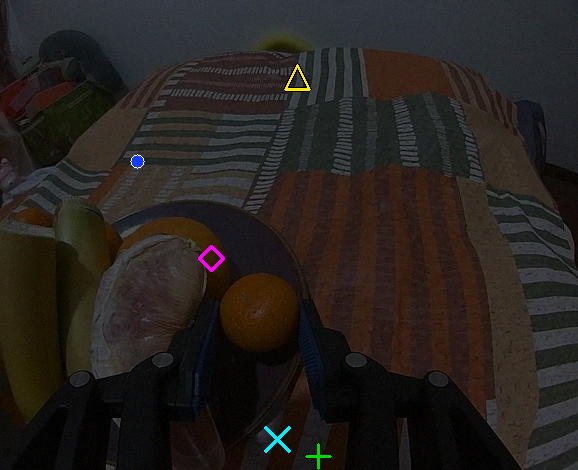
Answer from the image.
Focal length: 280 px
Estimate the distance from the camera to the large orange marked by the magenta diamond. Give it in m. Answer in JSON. {"estimate_m": 0.137}
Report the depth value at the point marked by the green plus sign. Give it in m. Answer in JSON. {"estimate_m": 0.100}
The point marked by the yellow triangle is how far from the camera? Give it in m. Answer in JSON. {"estimate_m": 0.363}
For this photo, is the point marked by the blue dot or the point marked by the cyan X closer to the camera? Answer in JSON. {"estimate": "point marked by the cyan X"}
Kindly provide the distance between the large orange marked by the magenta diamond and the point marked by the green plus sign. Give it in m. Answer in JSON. {"estimate_m": 0.113}
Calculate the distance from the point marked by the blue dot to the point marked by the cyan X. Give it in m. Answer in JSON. {"estimate_m": 0.326}
